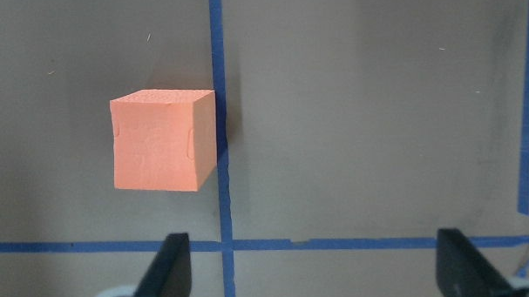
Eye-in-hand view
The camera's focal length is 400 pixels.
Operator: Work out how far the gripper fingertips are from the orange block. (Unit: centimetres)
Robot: 14.3
